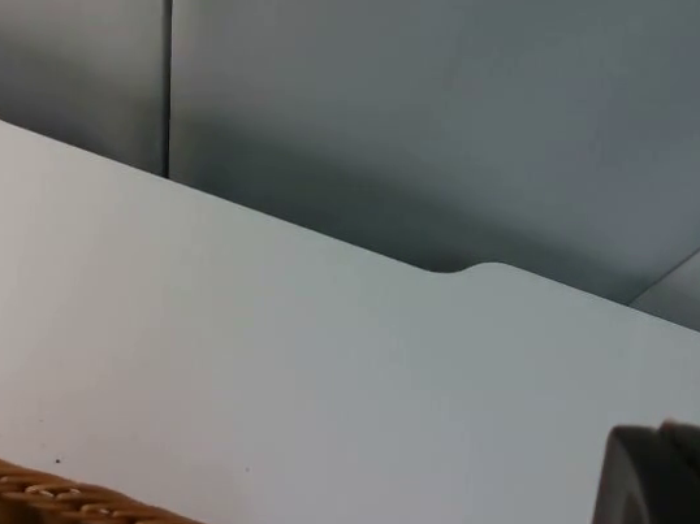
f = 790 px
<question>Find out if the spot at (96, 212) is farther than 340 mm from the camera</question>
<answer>Yes.</answer>
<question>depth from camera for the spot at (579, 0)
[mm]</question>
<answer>Around 430 mm.</answer>
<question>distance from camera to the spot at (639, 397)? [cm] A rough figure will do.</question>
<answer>Around 58 cm.</answer>
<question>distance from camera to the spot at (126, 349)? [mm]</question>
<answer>Around 509 mm.</answer>
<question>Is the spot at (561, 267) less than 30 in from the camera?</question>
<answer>Yes.</answer>
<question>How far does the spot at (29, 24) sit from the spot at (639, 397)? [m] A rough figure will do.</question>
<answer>Around 0.51 m.</answer>
